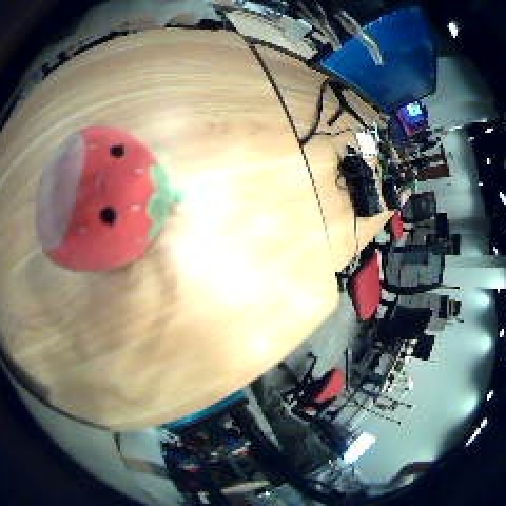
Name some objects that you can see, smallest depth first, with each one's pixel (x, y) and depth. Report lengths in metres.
black cable: [310, 131], 0.348 m
red chair: [365, 283], 0.938 m
red chair: [397, 228], 1.481 m

